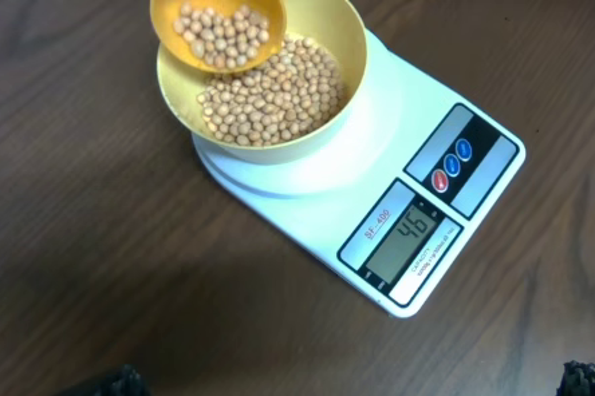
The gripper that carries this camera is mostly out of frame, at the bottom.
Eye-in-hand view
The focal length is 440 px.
Moving straight along its axis, the tool tip reaches the level of the display at pixel x=406, y=238 after 18 centimetres.
You point straight at the scoop at pixel x=220, y=34 after moving 8 centimetres to the left and 7 centimetres up.
To center on the display at pixel x=406, y=238, the arm must translate right.
